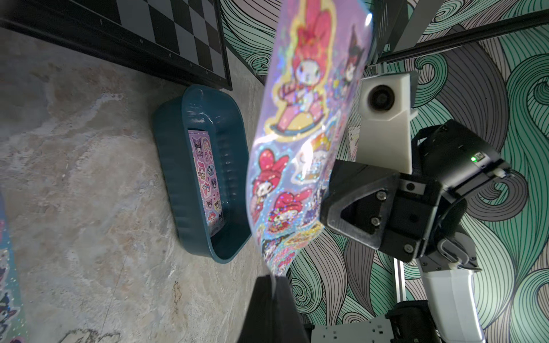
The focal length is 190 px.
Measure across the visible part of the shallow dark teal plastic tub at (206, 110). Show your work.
True size ≈ 23.7 cm
Edges: (189, 87), (229, 261)
Apparent size = √((229 - 189)² + (261 - 87)²) = 179 px
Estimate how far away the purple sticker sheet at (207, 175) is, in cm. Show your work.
True size ≈ 17.9 cm
Edges: (198, 130), (218, 231)
Apparent size = √((218 - 198)² + (231 - 130)²) = 103 px
Depth = focal length · true size / apparent size = 190 · 17.9 / 103 = 33.0 cm
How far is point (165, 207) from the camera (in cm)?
27.3
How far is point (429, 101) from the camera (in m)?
0.658
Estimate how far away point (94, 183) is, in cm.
19.4
